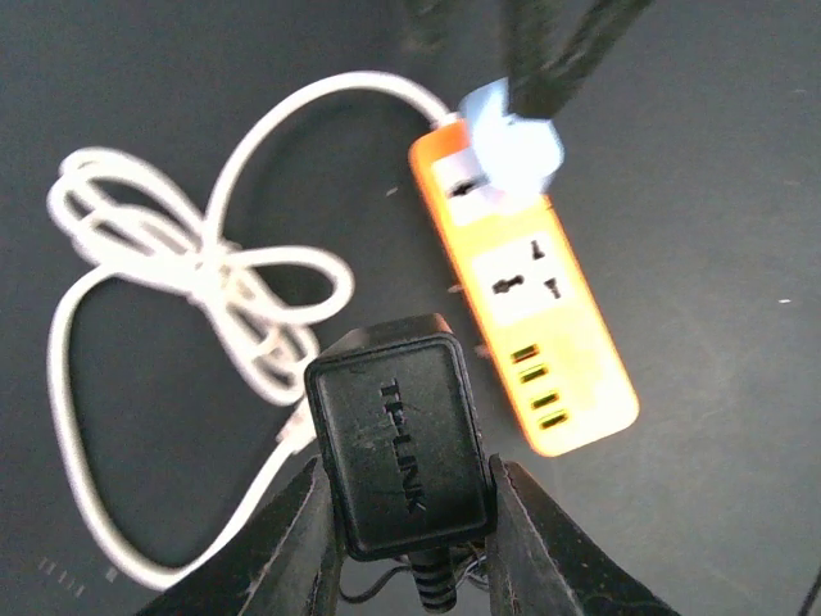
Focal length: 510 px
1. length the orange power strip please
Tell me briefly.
The longest visible dimension of the orange power strip is 6.1 inches.
